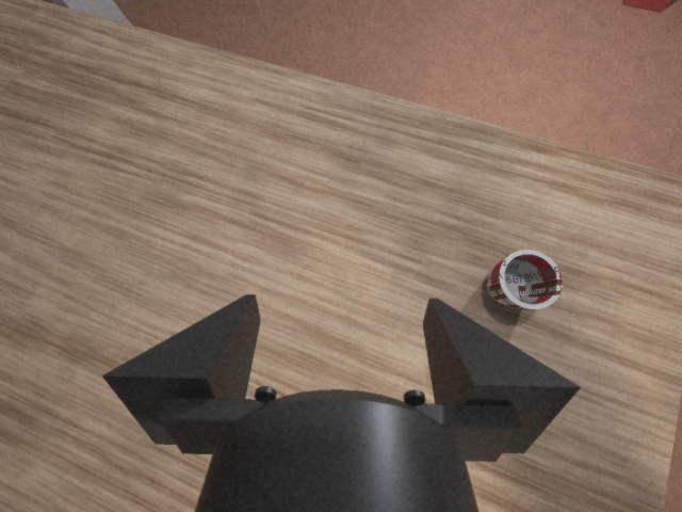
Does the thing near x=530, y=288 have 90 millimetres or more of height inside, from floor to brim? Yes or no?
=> no
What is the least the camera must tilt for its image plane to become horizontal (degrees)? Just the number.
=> 13
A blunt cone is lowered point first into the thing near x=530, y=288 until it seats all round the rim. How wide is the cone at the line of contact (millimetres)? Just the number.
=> 44
